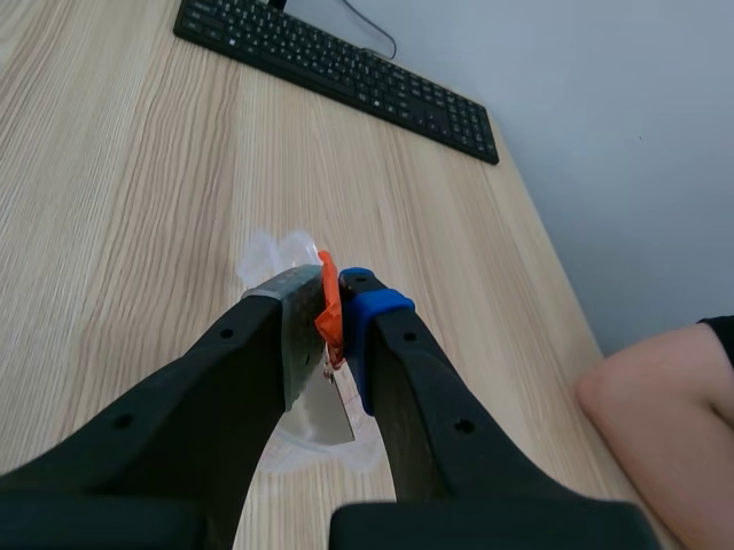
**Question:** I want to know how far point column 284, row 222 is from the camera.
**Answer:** That's 0.368 meters.

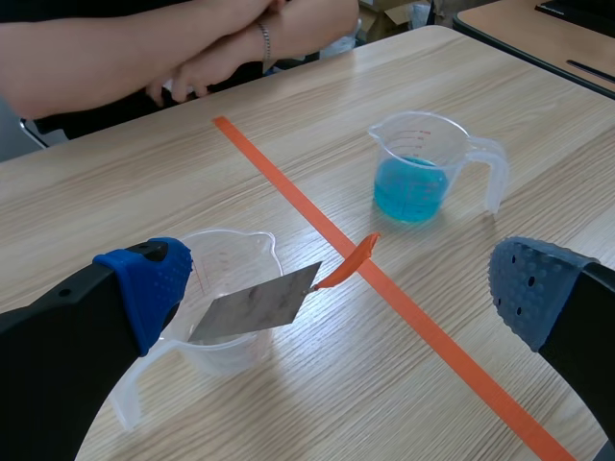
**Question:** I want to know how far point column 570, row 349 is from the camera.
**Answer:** That's 0.083 meters.

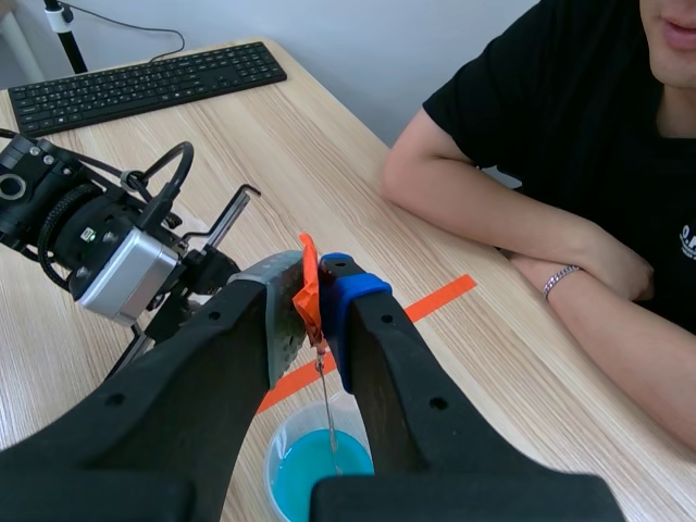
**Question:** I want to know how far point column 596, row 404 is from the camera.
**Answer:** That's 0.436 meters.

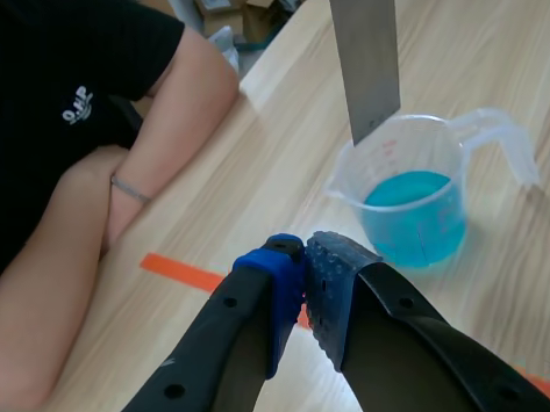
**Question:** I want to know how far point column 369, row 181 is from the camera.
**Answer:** That's 0.374 meters.

